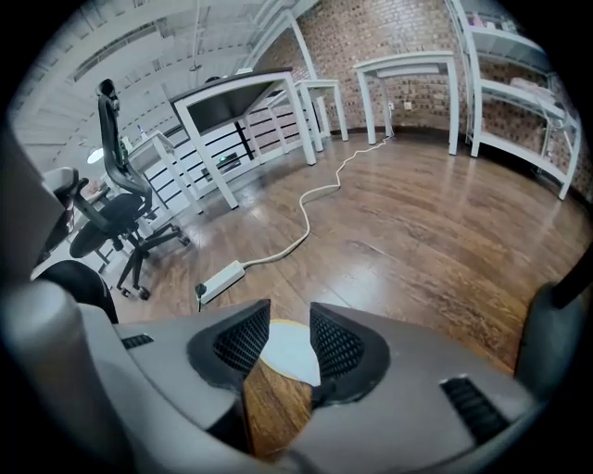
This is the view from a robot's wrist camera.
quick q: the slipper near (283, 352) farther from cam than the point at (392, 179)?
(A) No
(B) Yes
A
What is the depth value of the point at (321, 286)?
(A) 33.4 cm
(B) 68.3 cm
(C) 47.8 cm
A
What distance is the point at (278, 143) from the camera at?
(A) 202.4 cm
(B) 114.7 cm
A
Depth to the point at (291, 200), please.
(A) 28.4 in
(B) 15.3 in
A
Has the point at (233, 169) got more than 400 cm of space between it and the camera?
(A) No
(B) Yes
A
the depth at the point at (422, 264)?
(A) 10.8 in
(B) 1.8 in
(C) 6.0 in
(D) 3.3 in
A
